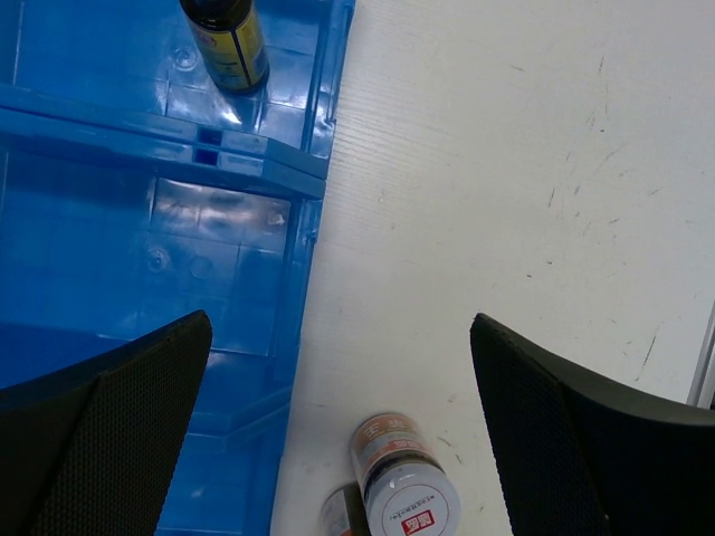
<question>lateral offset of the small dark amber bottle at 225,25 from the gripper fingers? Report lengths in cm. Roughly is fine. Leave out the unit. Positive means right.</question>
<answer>-6</answer>
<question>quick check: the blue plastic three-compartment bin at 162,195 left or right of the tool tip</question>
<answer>left</answer>
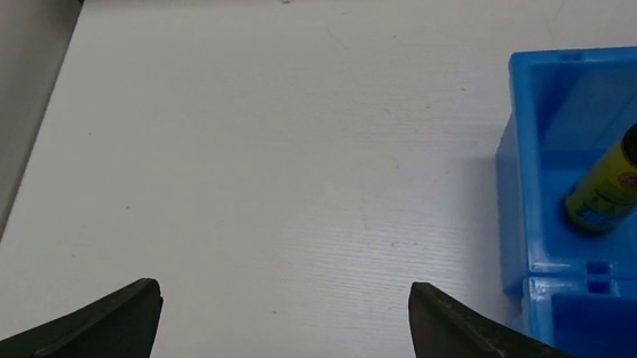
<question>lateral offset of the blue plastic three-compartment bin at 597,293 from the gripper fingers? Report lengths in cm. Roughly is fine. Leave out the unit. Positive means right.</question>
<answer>17</answer>
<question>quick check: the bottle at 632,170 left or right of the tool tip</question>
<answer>right</answer>
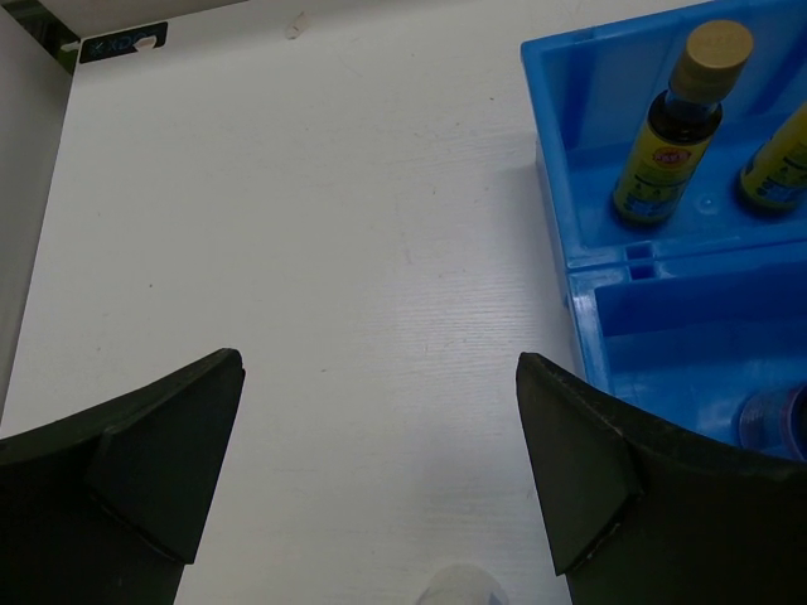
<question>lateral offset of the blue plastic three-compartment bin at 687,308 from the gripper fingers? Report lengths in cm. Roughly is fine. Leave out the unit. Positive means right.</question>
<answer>18</answer>
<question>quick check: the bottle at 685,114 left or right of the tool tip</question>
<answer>right</answer>
